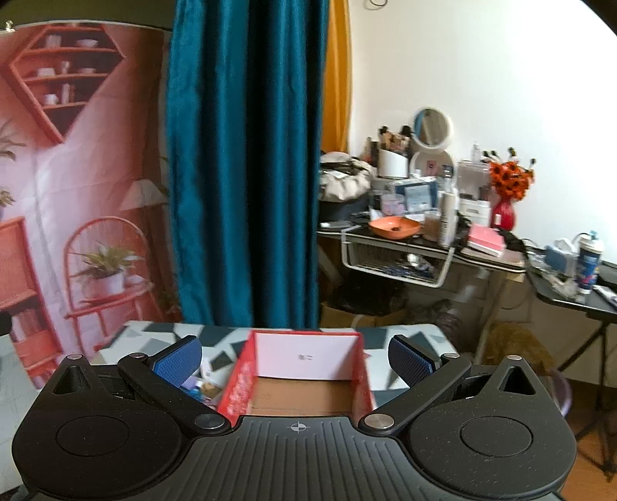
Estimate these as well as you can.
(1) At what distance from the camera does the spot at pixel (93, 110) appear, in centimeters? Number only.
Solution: 80
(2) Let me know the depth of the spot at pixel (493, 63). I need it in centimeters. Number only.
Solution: 77
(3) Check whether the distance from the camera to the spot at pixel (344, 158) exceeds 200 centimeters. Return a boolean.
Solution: False
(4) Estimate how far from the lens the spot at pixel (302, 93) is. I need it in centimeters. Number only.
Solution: 72
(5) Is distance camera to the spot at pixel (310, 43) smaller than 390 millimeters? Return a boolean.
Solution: False
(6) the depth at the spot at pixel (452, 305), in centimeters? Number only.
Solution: 125
